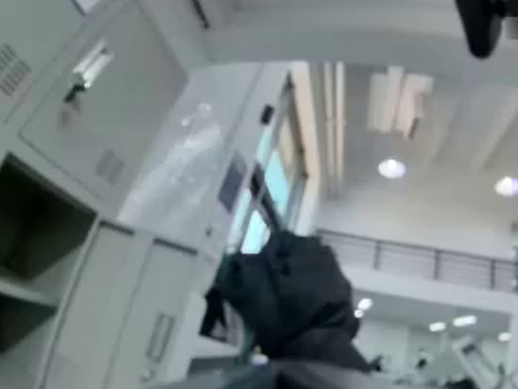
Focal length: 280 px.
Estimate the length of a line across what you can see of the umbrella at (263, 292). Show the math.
Actual span ~ 11.9 cm
Endpoints: (212, 286), (355, 304)
Span in the image = sqrt((355 - 212)**2 + (304 - 286)**2) = 144 px
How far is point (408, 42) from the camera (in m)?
1.24
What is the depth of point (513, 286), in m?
4.54
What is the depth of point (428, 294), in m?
5.01
